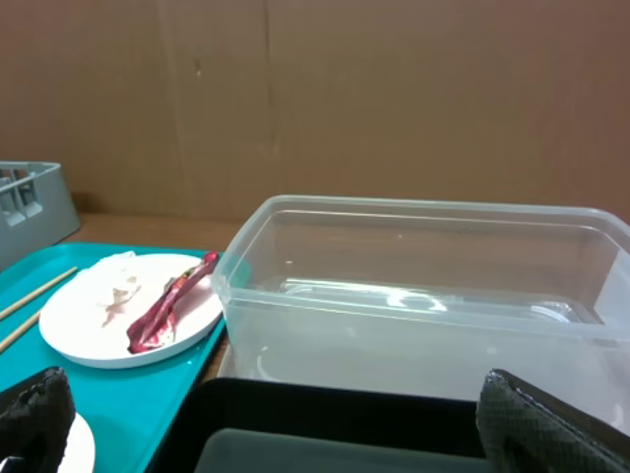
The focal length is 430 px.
Guess how far point <251, 74> is from the lens. Use cm. Reply in plain English.
Answer:
Looks like 56.6 centimetres.
What's the camera depth reading for point <302, 267>, in cm? Reply in plain English.
Answer:
Depth: 47.8 centimetres.
With point <419, 423> as zero, what's the depth of point <226, 355>, in cm? Reply in plain English.
Answer:
Approximately 8.2 centimetres.
From the camera's viewpoint, is point <592, 398> closer in than point <554, 133>? Return a boolean.
Answer:
True
distance from camera to point <446, 434>, in cm? Reply in plain English.
Answer:
28.7 centimetres.
Point <251, 74> and point <226, 355>: distance, in cm? Reply in plain English.
Answer:
Roughly 37.9 centimetres in a straight line.
